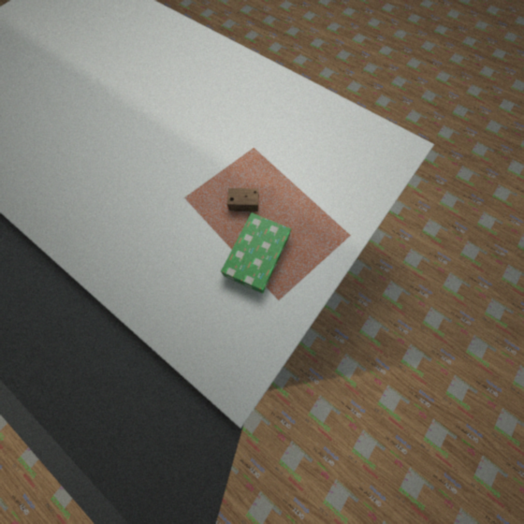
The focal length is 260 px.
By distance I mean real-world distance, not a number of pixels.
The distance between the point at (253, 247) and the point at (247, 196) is 7 inches.
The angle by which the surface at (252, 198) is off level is 1 deg.
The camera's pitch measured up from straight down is 18 deg.
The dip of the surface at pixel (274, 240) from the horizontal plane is 0 deg.
